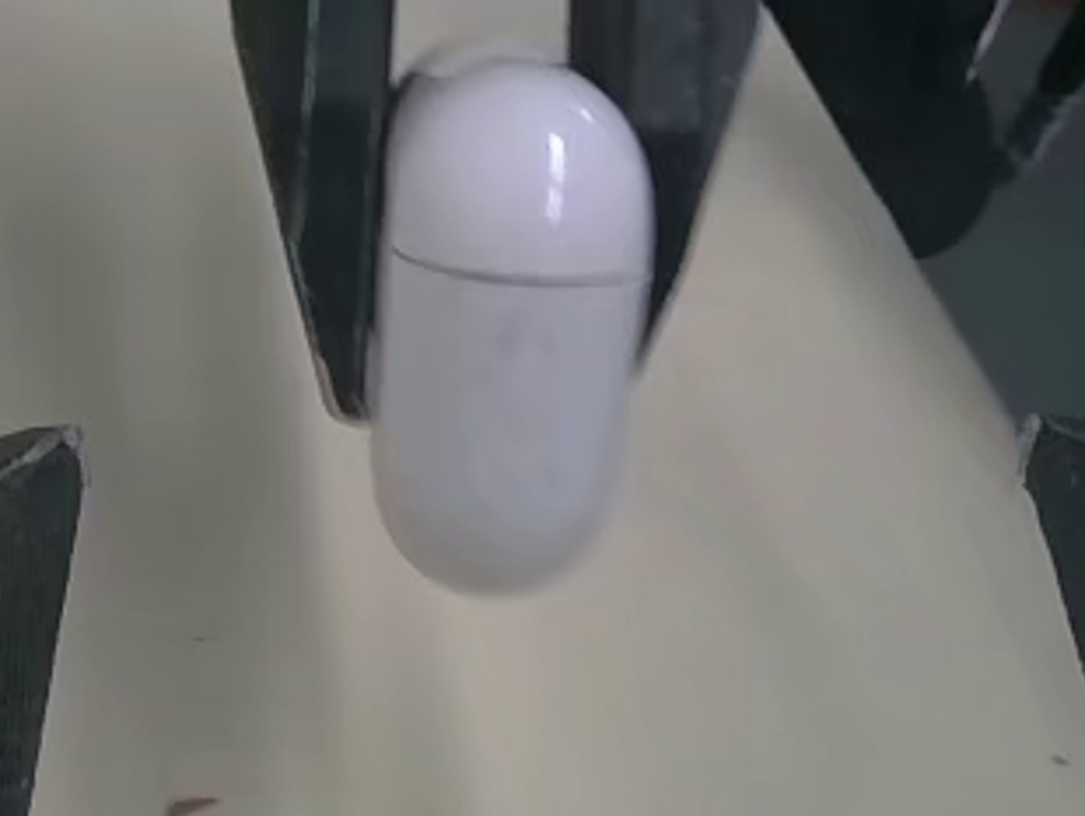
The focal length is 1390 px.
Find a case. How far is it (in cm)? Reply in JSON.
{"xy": [519, 341], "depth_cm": 9.4}
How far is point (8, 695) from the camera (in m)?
0.083
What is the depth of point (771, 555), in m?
0.211
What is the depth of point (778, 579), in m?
0.207
